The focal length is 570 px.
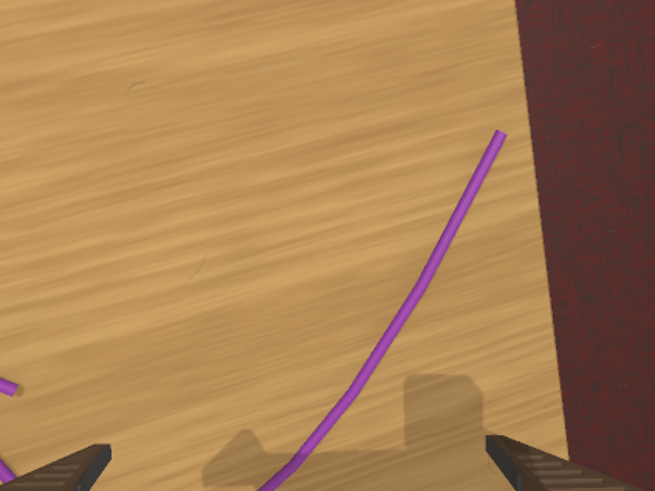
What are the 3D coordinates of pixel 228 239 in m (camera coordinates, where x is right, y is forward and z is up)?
(-0.047, 0.267, 0.003)

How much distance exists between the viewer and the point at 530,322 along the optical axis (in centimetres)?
31.6

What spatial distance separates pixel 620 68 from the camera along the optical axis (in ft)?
3.385

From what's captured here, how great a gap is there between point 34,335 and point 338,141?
0.549 feet

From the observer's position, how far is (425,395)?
31.1 centimetres

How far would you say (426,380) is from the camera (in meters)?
0.309

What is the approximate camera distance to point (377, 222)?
0.282 m

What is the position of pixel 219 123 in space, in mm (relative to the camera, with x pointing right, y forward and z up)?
(-49, 254, 55)

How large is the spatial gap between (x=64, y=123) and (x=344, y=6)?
13.3 centimetres

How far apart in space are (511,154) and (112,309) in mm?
210

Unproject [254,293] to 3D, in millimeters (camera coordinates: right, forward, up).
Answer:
(-36, 276, -24)

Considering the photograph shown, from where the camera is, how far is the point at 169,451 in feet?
0.933

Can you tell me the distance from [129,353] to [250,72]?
144 millimetres

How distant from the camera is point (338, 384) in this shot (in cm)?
29.8

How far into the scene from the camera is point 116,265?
257 mm

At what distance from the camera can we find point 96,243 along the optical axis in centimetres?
25.3

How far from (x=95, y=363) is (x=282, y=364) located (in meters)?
0.091
